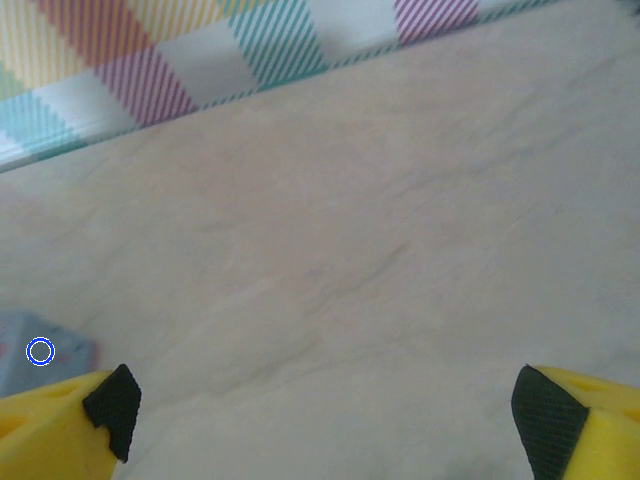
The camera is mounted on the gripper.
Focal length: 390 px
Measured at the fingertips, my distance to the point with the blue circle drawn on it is 0.282 m.
